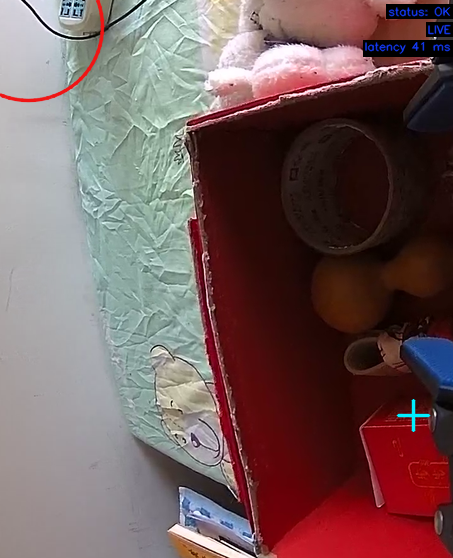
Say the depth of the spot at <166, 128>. 18.1 inches
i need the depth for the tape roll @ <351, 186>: 12.4 inches
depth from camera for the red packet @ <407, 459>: 11.1 inches
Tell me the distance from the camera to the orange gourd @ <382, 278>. 11.0 inches
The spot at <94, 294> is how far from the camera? 25.5 inches
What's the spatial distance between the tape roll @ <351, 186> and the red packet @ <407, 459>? 7.6 inches
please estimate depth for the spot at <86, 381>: 25.3 inches
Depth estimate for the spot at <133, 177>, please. 20.4 inches
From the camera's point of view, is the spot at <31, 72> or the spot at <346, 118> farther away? the spot at <31, 72>
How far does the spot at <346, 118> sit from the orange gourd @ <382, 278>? 3.9 inches
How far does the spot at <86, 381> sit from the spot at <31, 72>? 17.1 inches
